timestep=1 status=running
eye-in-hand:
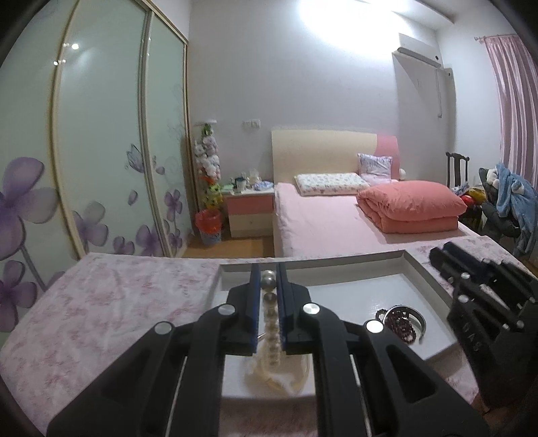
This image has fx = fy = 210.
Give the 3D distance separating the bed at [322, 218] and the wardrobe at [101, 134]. Around 143 centimetres.
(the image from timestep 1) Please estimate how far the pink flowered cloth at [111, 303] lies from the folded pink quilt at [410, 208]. That's roughly 130 centimetres.
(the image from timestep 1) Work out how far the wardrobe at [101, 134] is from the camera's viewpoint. Somewhere near 76 centimetres.
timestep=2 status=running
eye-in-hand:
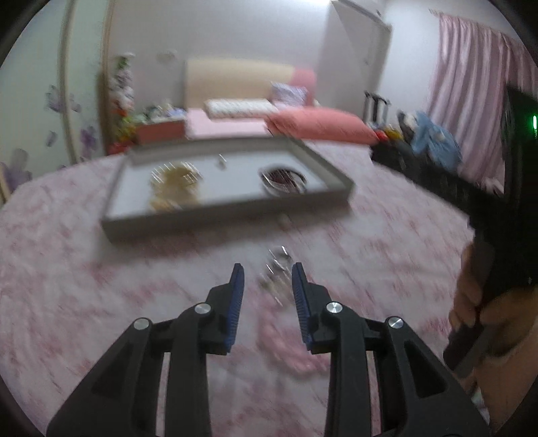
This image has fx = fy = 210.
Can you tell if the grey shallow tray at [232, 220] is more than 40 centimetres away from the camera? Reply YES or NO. NO
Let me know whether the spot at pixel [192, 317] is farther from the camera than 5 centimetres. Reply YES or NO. YES
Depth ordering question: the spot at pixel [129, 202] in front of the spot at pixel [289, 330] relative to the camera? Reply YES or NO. NO
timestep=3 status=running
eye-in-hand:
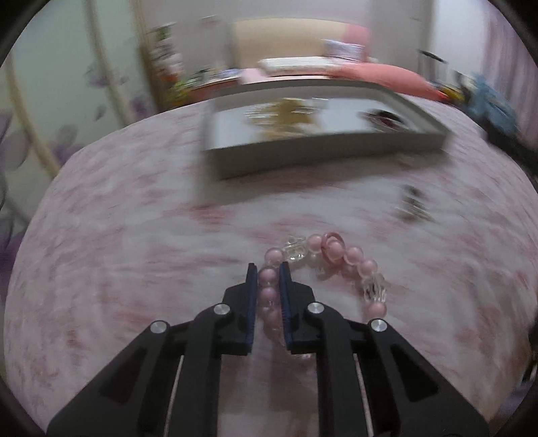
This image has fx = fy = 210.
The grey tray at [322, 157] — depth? The camera is 19 centimetres from the grey tray at [322, 157].
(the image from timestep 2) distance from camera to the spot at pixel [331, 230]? 25 centimetres from the camera.
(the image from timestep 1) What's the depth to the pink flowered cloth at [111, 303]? 25 centimetres from the camera.
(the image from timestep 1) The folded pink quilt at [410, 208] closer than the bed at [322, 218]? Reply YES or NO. YES
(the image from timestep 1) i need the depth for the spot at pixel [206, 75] About 175 centimetres from the camera.
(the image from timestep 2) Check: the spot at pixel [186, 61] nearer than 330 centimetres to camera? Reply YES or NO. YES
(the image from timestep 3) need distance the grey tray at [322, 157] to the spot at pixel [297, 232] Roughly 9 centimetres.
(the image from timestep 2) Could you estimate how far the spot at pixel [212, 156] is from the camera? Somewhere near 36 centimetres.
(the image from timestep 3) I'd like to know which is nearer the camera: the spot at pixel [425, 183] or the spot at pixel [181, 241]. The spot at pixel [181, 241].
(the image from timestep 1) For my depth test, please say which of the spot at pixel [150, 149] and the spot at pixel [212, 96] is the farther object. The more distant is the spot at pixel [212, 96].
